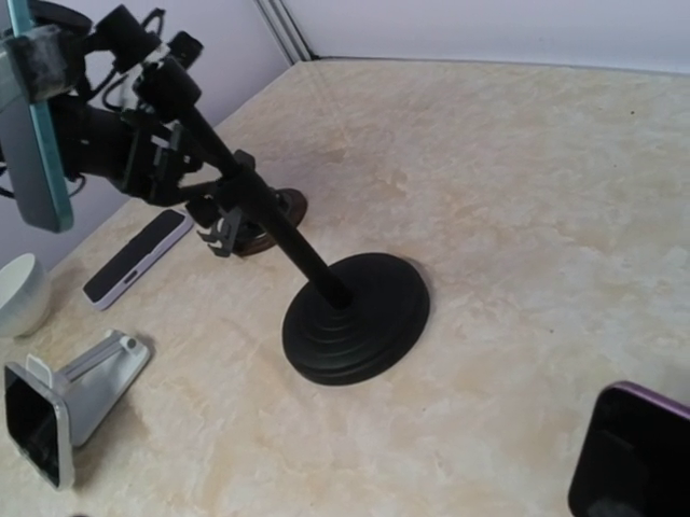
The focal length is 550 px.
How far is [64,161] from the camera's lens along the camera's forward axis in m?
0.41

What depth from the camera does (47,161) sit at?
0.713 feet

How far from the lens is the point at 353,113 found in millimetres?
652

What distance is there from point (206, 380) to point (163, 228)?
269 millimetres

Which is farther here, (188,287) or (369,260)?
(188,287)

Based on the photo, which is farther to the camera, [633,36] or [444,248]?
[633,36]

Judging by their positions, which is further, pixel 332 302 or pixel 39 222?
pixel 332 302

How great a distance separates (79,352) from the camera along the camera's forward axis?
0.55 meters

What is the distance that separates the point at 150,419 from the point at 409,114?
40.3cm

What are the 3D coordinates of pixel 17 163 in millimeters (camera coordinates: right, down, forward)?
(-149, -44, 231)

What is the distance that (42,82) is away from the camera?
0.662 feet

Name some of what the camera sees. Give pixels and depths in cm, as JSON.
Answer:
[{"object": "dark purple-edged slab", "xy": [631, 458], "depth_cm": 19.8}]

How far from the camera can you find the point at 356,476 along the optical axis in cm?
30.6

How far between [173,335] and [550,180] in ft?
1.16

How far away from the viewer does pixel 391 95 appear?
64.2 cm

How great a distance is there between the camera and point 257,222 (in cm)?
32.4

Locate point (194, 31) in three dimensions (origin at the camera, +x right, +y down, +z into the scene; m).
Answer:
(-0.233, -0.366, 0.833)

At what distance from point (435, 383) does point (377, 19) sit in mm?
580
